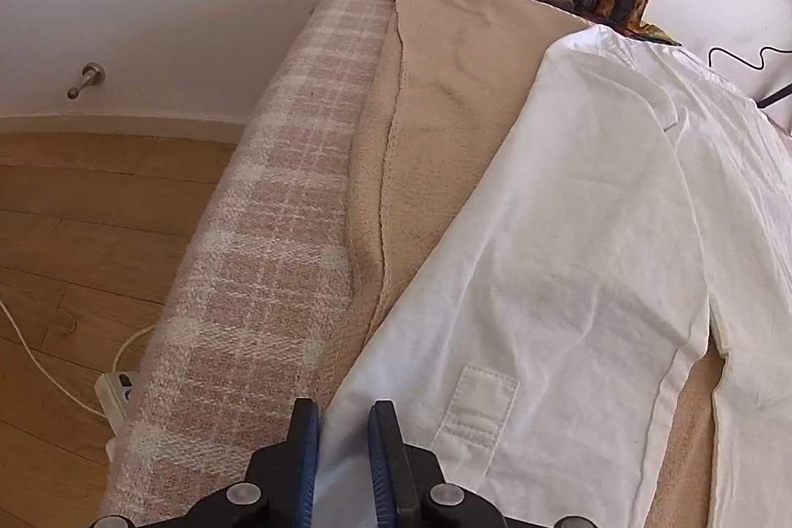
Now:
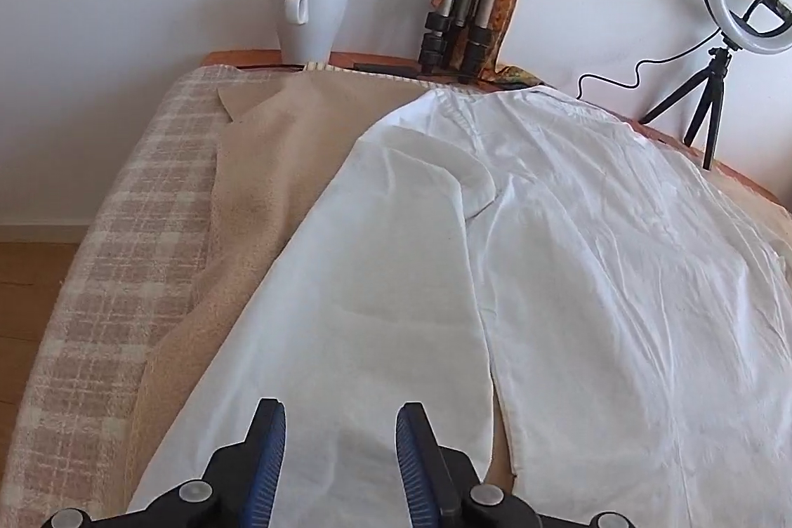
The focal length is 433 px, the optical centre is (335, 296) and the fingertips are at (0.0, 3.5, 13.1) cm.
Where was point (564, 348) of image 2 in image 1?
[739, 262]
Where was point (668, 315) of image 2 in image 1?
out of view
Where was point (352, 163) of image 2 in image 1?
[550, 69]
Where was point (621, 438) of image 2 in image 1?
[783, 352]
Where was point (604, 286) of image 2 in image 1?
[763, 223]
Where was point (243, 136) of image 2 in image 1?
[426, 32]
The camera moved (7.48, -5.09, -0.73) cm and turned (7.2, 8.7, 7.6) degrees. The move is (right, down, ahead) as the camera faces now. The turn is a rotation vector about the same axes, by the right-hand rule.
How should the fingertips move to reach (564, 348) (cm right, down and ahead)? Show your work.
Match in image 1: (739, 262)
Lens distortion: too large to triangulate
Depth by eye ≈ 20.1 cm
Right of the camera ≈ 11.8 cm
Down from the camera ≈ 2.7 cm
Offset = (right, down, depth) - fingertips = (11.8, 2.7, 20.1) - (0.0, 3.5, 13.1) = (11.8, -0.8, 7.0) cm
Is that point where the fingertips would close? no
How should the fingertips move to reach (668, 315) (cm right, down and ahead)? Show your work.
Match in image 1: out of view, so can't triangulate
Depth by eye ≈ 22.9 cm
Right of the camera ≈ 22.5 cm
Down from the camera ≈ 1.3 cm
Offset = (right, down, depth) - fingertips = (22.5, 1.3, 22.9) - (0.0, 3.5, 13.1) = (22.5, -2.2, 9.8) cm
Is that point where the fingertips would close? no
